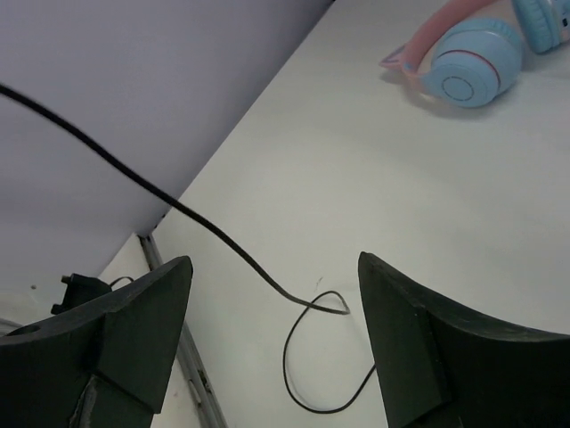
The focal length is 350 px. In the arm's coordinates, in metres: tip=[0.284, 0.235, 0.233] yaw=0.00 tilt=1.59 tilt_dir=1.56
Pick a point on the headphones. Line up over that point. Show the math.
Headphones: pixel (477, 53)
Where the gripper would land: (439, 378)
Offset right in the picture: about 0.133 m
Offset up in the picture: about 0.237 m
Picture right, in the arm's axes = (cos(yaw), sin(yaw)) = (cos(0.00), sin(0.00)) = (1.000, 0.000)
Picture up, in the arm's axes = (-sin(yaw), cos(yaw)) = (0.000, 1.000)
Move = offset right * picture right + offset up * picture up = 0.133 * (1.000, 0.000) + 0.237 * (0.000, 1.000) = (0.133, 0.237) m
Target = tip + move = (0.284, 0.235) + (0.133, 0.237) = (0.417, 0.472) m
Distance to move = sqrt(0.133^2 + 0.237^2) = 0.272 m
Lined up before the move (within 0.02 m)? 0.272 >= 0.02, so no
